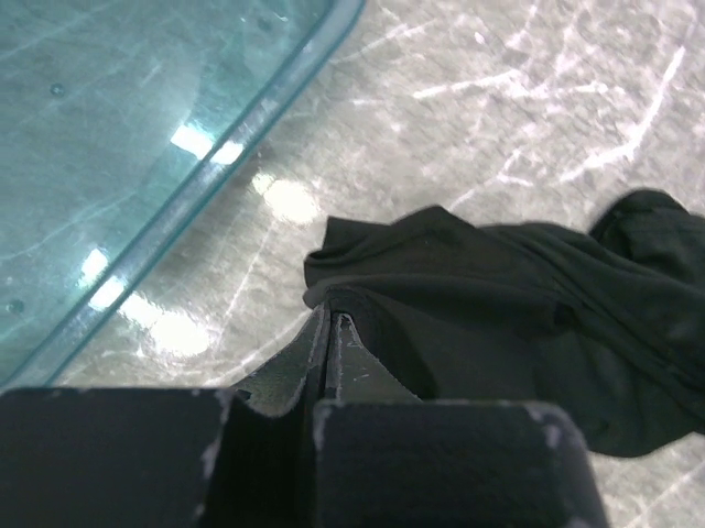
Which of these two is further from the camera: the surface at (x=354, y=162), the surface at (x=226, y=447)? Answer in a sentence. Answer: Of the surface at (x=354, y=162) and the surface at (x=226, y=447), the more distant from the viewpoint is the surface at (x=354, y=162).
What's nearer the camera in this picture, the surface at (x=277, y=51) or the surface at (x=620, y=227)? Answer in a sentence. Answer: Between the surface at (x=620, y=227) and the surface at (x=277, y=51), the nearer to the camera turns out to be the surface at (x=277, y=51).
Tell me the distance from the viewpoint to the surface at (x=561, y=242). (in m) Answer in a sentence. Answer: The surface at (x=561, y=242) lies at roughly 0.309 m from the camera.
How far does the camera sit from the surface at (x=188, y=76) in m? Answer in a sentence. Answer: From where the picture was taken, the surface at (x=188, y=76) is about 0.274 m away.
How far from the camera would you say the surface at (x=388, y=136) is in m? Answer in a sentence. Answer: The camera is separated from the surface at (x=388, y=136) by 0.297 m.
